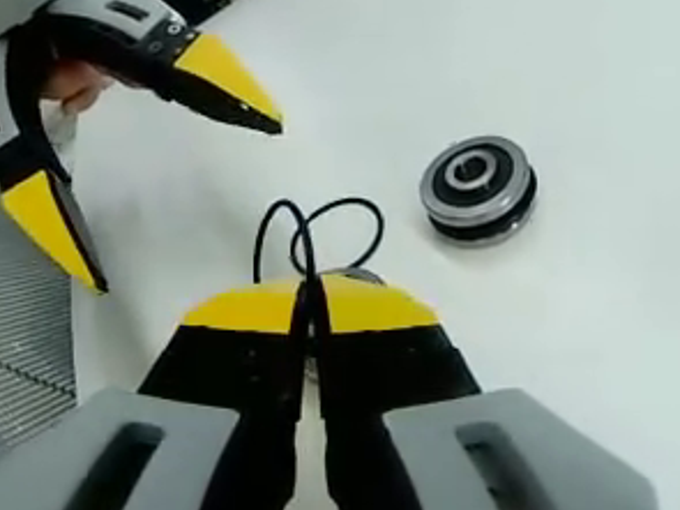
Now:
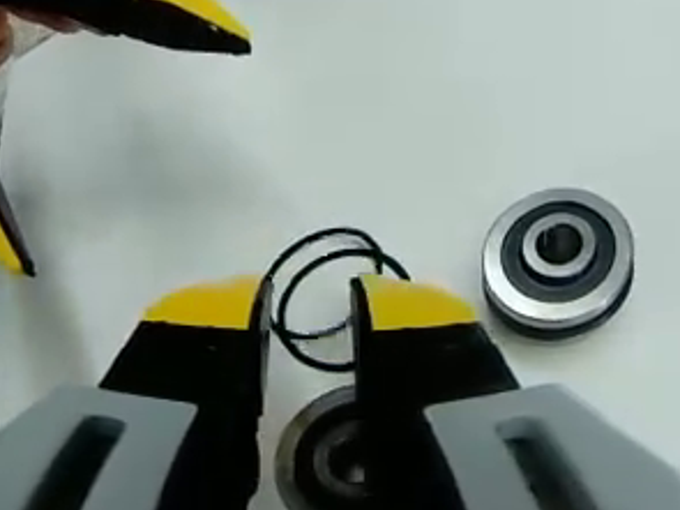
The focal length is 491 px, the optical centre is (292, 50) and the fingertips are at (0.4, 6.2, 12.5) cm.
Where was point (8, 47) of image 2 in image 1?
[92, 92]
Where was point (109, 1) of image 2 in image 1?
[158, 70]
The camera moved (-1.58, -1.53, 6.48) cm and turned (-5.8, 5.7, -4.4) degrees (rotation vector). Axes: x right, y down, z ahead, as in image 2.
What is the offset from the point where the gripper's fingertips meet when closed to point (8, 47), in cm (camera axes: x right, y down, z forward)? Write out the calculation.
Match in image 1: (92, 92)
Lens distortion: too large to triangulate
Depth ≈ 23.7 cm
Right of the camera ≈ -15.6 cm
Down from the camera ≈ -0.2 cm
From the fingertips = (right, down, depth) - fingertips = (-15.6, -0.2, 23.7) - (0.4, 6.2, 12.5) = (-16.0, -6.4, 11.2) cm
Would closing now pinch that exact spot? no
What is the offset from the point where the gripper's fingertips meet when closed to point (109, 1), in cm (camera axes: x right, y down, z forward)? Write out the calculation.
Match in image 1: (158, 70)
Lens distortion: too large to triangulate
Depth ≈ 17.8 cm
Right of the camera ≈ -7.0 cm
Down from the camera ≈ -1.9 cm
From the fingertips = (right, down, depth) - fingertips = (-7.0, -1.9, 17.8) - (0.4, 6.2, 12.5) = (-7.4, -8.1, 5.3) cm
Would closing now pinch that exact spot? no
